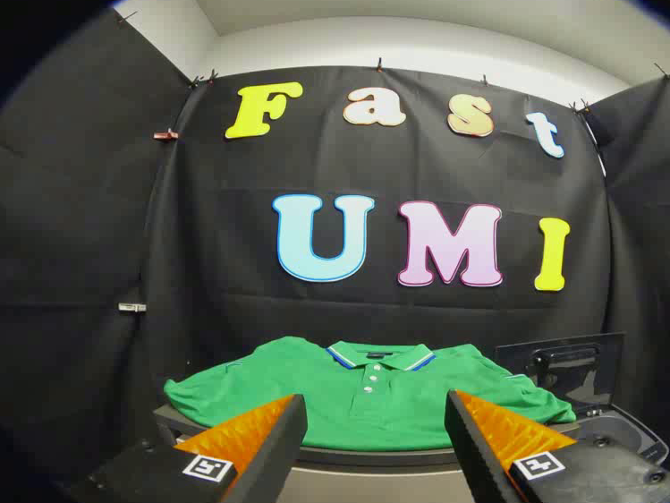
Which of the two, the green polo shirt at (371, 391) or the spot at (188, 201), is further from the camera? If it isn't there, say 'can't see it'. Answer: The spot at (188, 201).
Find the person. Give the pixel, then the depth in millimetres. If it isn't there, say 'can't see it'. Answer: can't see it
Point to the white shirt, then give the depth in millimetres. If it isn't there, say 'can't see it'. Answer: can't see it
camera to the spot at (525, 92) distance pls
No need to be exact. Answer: 971 millimetres.
